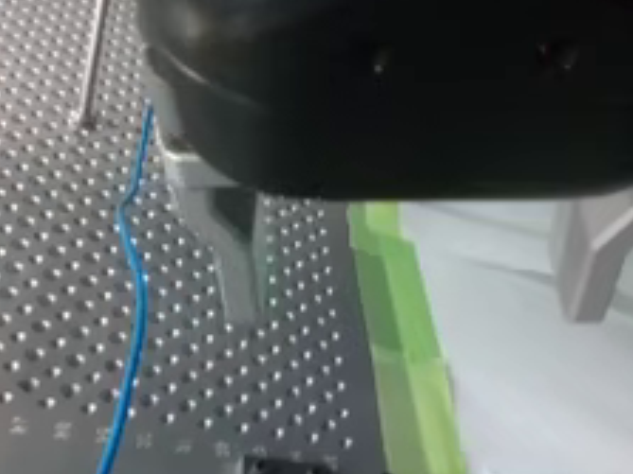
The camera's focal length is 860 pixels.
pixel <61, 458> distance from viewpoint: 41.3 centimetres
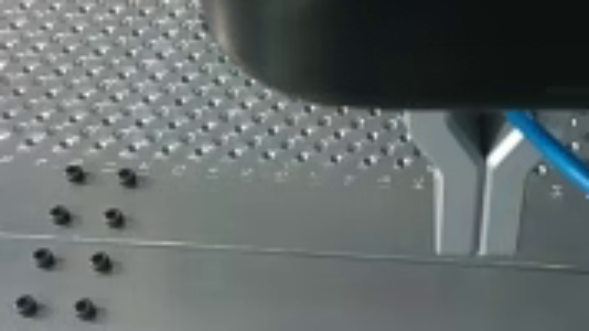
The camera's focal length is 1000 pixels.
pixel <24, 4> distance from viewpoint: 70.0 centimetres
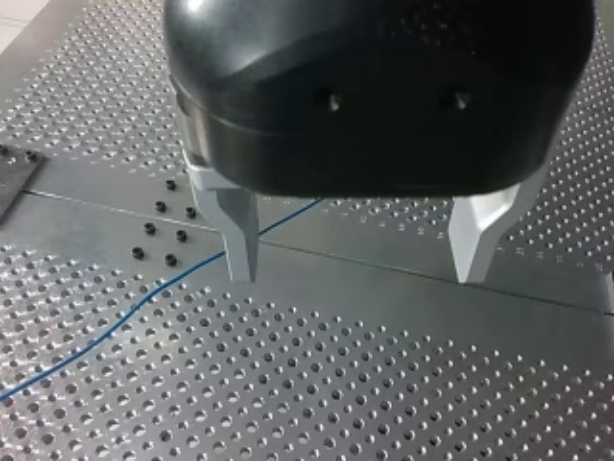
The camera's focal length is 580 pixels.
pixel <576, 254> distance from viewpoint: 59.0 centimetres
